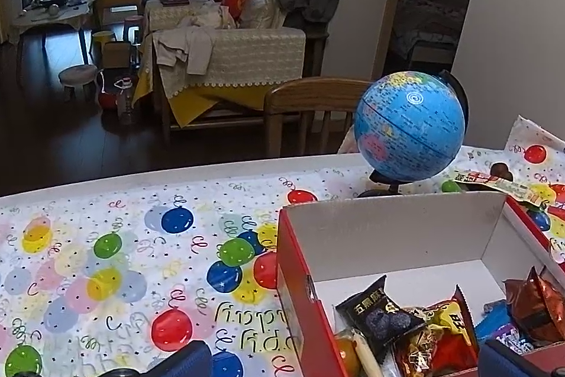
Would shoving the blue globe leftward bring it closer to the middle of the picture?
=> Yes
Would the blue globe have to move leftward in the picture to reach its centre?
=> Yes
